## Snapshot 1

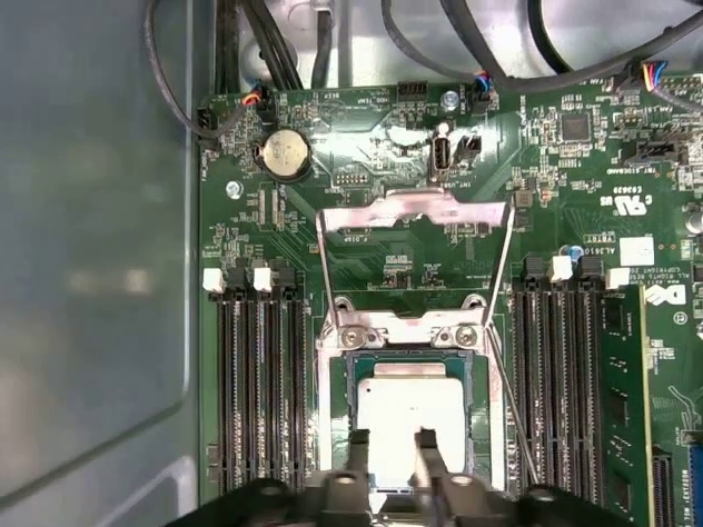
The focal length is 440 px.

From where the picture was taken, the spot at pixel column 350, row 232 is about 19cm away.
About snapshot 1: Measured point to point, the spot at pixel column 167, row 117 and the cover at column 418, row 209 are 11cm apart.
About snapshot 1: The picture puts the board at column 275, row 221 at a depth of 19cm.
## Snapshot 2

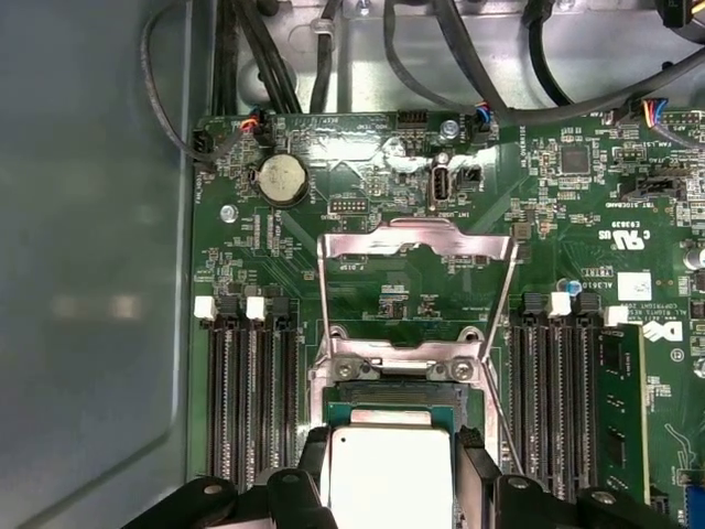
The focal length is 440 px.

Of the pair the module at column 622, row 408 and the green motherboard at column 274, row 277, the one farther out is the green motherboard.
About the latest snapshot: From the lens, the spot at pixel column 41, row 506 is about 11cm away.
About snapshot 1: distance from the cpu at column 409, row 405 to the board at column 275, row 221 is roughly 9cm
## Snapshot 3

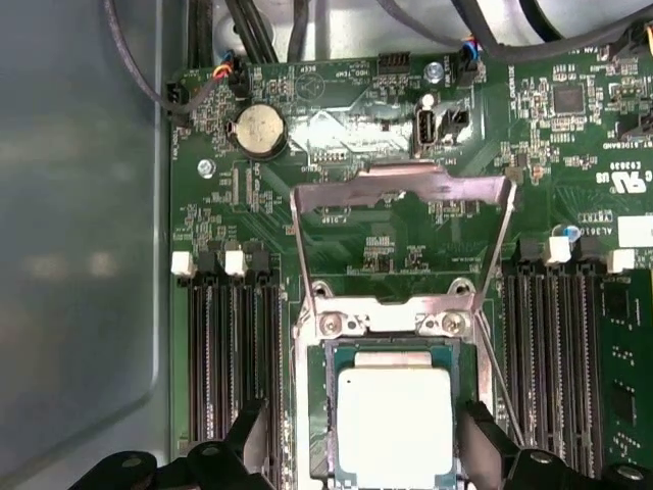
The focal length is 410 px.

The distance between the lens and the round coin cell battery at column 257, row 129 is 16cm.
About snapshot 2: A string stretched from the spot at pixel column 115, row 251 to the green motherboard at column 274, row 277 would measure 6cm.
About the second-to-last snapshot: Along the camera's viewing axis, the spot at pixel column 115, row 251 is 14cm out.
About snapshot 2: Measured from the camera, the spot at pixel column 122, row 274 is 14cm away.
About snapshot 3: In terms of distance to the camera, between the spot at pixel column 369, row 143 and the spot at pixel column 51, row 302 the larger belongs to the spot at pixel column 369, row 143.
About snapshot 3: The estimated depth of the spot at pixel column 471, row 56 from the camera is 14cm.
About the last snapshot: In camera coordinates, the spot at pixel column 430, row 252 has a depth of 16cm.
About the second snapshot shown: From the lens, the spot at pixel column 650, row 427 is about 17cm away.
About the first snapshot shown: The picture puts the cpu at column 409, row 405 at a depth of 17cm.
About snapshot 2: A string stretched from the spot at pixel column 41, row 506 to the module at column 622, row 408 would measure 18cm.
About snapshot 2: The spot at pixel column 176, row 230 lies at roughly 18cm from the camera.
